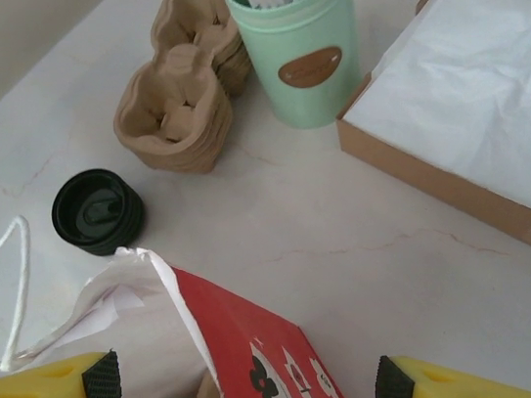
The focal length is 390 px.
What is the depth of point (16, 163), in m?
0.570
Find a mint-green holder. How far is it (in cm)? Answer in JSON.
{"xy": [280, 34], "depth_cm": 31.1}
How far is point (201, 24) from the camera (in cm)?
44.5
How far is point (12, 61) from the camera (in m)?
0.686
